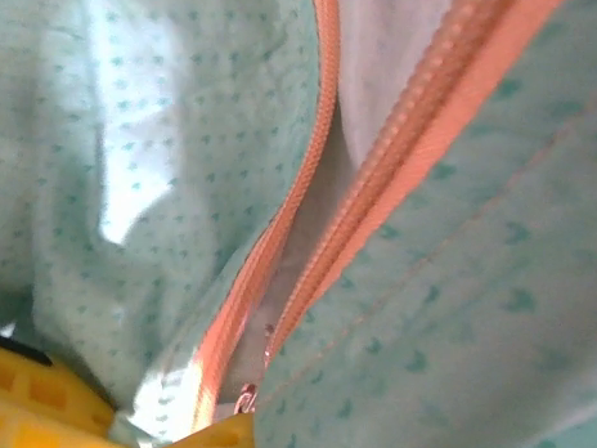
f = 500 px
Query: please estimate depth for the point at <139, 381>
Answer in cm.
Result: That's 12.3 cm.
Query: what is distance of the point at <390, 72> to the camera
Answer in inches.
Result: Approximately 4.4 in.
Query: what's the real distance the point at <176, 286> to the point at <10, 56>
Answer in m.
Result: Just about 0.092 m.
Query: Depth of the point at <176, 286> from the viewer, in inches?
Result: 5.2 in.
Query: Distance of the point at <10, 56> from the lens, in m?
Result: The camera is 0.152 m from the point at <10, 56>.
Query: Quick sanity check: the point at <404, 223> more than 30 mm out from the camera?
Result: yes
